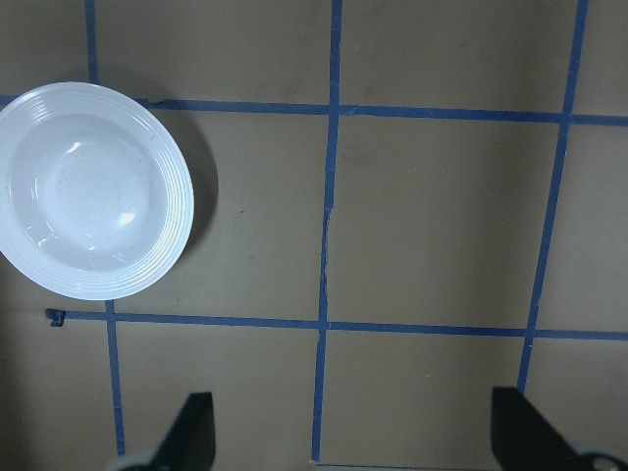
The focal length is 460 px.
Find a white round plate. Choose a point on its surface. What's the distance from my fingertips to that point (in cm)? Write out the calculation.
Where the fingertips would meet: pixel (349, 399), depth ≈ 16.0 cm
White round plate: pixel (96, 196), depth ≈ 49.1 cm
Ahead = object depth − fingertip depth = 49.1 − 16.0 = 33.1 cm
Right of the fingertips ≈ -24.8 cm
Down from the fingertips ≈ -9.9 cm
Distance = √(ahead² + right² + down²) = √(33.1² + (-24.8)² + (-9.9)²) = 42.5 cm
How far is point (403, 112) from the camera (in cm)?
46.8
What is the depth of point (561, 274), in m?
0.506
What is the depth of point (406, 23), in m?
0.448
